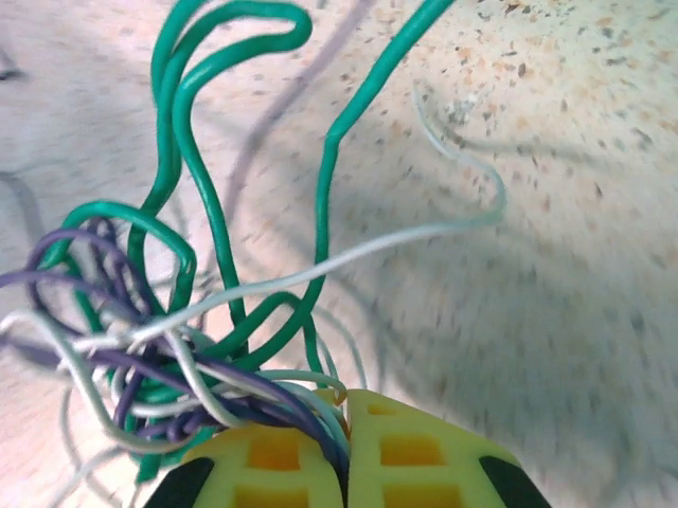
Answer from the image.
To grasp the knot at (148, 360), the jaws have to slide left.
